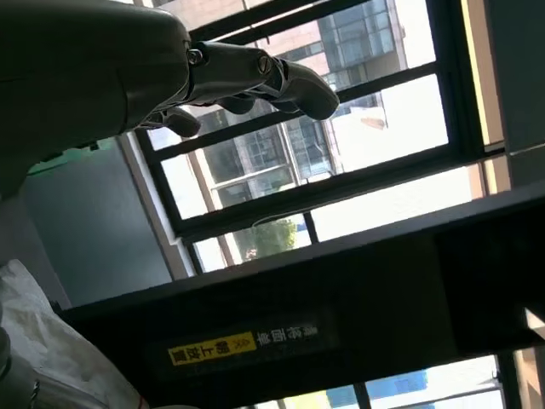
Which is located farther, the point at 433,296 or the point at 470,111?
the point at 470,111

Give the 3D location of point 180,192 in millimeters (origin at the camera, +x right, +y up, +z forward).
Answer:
(-675, 84, 2616)

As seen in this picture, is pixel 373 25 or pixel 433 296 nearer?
pixel 433 296

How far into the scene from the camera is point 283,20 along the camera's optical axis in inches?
90.20

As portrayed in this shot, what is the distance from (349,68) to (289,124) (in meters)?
0.504

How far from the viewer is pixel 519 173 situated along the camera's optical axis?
2288 mm

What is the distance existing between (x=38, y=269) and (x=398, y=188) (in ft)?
7.866

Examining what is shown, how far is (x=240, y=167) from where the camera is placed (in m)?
2.545

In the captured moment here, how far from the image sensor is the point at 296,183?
2.541 m

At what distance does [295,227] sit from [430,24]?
58.68 inches

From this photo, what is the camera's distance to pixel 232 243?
8.782 feet

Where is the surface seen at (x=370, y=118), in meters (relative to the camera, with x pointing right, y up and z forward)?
(0.621, 0.553, 2.408)

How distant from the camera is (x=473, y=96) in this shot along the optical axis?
2.305m

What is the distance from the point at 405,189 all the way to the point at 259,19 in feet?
4.757

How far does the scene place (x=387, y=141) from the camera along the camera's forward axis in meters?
2.434

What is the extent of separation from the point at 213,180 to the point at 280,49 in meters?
0.967

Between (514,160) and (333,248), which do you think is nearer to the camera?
(333,248)

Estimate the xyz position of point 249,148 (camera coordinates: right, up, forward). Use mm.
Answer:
(-166, 383, 2517)

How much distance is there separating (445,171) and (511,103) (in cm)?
50.7

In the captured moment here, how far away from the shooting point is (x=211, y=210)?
8.562 ft

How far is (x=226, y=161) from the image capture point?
254.9cm
